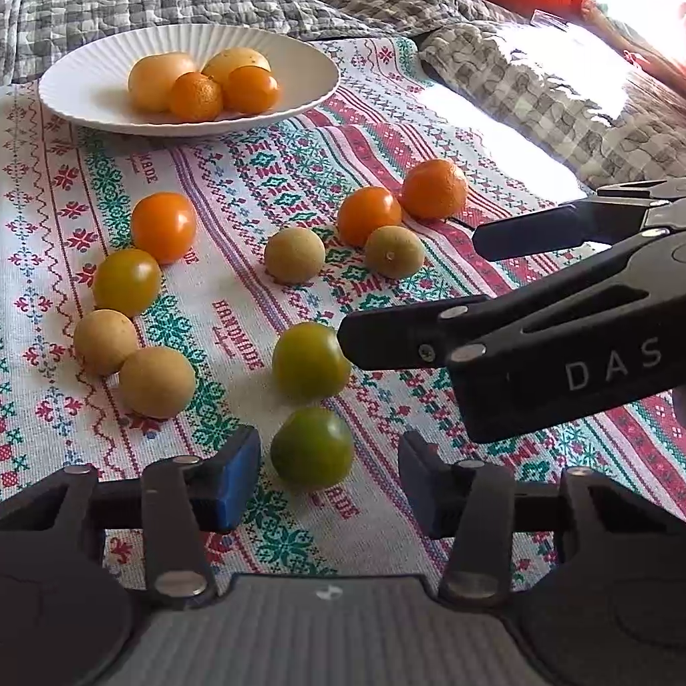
To drag the white ribbed plate at <85, 89> away from the centre of the photo, which way should it be pulled, left or right?
Left.
Would the white ribbed plate at <85, 89> have to move leftward in the picture to reach its centre?
No.
